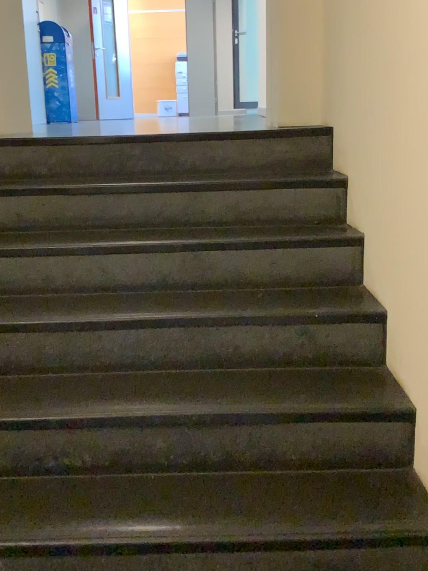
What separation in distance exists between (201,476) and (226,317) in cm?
46

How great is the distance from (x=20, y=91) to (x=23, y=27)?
0.33 meters

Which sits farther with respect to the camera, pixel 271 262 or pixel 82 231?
pixel 82 231

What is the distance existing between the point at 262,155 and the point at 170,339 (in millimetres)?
993

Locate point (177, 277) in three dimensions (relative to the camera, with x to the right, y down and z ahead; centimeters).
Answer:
(-12, -3, 217)

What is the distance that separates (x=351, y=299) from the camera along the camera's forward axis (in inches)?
81.1

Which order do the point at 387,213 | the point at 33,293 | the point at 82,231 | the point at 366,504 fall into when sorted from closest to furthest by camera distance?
the point at 366,504
the point at 387,213
the point at 33,293
the point at 82,231

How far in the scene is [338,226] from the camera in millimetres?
2323

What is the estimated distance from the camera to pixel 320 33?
2.75m

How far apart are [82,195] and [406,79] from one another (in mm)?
1278

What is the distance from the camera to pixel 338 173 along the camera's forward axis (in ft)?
8.21

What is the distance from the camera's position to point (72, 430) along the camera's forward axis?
1.73 meters

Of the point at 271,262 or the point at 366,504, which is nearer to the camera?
the point at 366,504

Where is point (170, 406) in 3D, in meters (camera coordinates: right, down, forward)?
(-0.11, 0.32, 1.74)

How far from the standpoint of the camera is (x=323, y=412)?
171 centimetres

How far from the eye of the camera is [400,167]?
1.70 m

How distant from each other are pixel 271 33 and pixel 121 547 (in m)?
2.19

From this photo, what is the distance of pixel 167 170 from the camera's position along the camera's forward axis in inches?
99.6

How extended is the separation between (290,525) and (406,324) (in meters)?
0.58

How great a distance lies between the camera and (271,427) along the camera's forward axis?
5.64 feet

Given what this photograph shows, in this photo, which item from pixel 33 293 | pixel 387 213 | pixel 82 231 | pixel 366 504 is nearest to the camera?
pixel 366 504

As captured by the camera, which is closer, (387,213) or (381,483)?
(381,483)

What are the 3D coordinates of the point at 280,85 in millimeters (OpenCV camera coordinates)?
(298, -889, 2856)
